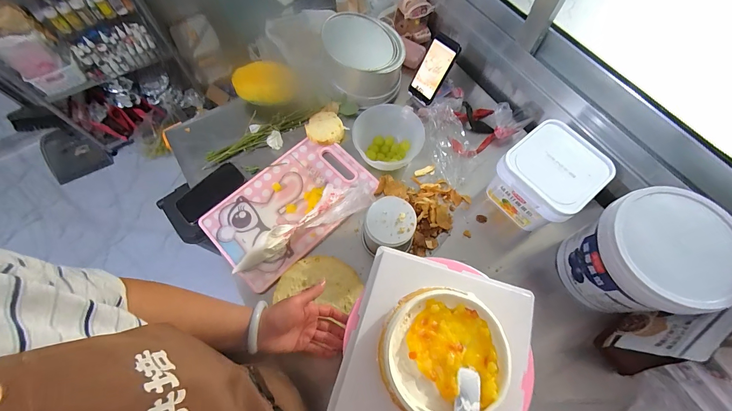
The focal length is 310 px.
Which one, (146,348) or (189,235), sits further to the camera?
(189,235)

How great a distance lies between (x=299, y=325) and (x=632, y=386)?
0.610 m

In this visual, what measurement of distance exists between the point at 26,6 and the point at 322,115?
1427mm

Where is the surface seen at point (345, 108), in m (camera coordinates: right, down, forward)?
(-0.053, -0.247, 0.802)

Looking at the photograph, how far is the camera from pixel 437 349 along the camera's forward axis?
0.445 metres

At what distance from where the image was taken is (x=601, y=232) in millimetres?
539

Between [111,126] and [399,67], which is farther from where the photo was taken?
[111,126]

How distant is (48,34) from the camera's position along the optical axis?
4.232ft

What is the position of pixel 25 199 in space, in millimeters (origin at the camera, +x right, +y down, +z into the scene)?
(-1669, -28, 1537)

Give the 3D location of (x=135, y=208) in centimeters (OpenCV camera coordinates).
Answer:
(-114.4, 1.5, 155.5)

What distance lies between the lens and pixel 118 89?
141.7 cm

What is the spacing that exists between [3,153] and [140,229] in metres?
0.780

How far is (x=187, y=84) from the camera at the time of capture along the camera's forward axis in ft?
4.766

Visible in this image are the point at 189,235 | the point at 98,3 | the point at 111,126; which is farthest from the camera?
the point at 111,126

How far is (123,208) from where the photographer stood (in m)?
1.565

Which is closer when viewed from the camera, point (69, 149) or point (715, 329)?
point (715, 329)

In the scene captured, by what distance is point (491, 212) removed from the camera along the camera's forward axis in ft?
2.520

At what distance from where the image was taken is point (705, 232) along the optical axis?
1.612 feet

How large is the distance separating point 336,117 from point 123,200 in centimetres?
142.6

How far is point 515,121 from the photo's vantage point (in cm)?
75.9

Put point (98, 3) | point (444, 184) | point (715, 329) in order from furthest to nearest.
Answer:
point (98, 3), point (444, 184), point (715, 329)

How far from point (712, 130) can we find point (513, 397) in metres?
2.281

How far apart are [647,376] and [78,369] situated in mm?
810
